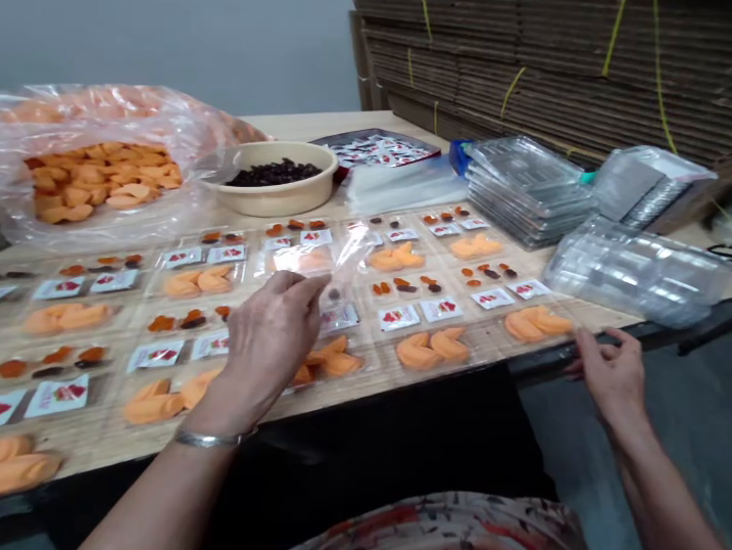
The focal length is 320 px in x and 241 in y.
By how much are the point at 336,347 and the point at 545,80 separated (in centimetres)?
70.8

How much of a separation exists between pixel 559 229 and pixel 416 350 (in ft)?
1.152

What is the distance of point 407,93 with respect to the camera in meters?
0.911

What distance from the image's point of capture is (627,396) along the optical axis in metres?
0.274

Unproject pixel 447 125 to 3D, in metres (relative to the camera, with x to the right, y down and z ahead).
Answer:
(0.233, -0.566, 0.861)

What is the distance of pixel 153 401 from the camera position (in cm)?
35.8

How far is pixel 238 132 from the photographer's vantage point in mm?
712

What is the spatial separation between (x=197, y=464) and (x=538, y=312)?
0.372m

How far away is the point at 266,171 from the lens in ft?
2.293

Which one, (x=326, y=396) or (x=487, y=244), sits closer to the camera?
(x=326, y=396)

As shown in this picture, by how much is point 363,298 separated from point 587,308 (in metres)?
0.310

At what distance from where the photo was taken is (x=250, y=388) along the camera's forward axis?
265 mm

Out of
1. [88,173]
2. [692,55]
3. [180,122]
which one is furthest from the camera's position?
[88,173]

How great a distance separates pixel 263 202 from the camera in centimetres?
58.8

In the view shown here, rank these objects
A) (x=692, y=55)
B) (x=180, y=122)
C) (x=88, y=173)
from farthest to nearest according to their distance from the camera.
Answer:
(x=88, y=173) > (x=180, y=122) > (x=692, y=55)

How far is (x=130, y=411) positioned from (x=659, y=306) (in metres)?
0.611

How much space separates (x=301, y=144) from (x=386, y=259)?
41.6 centimetres

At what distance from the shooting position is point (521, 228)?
0.486 m

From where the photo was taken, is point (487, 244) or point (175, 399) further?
point (487, 244)

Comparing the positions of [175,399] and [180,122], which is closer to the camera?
[175,399]

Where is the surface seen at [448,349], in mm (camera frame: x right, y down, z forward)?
(97, 114, 363)

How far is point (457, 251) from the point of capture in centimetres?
50.4

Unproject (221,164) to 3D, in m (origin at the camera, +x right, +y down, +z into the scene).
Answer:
(-0.228, -0.240, 0.567)
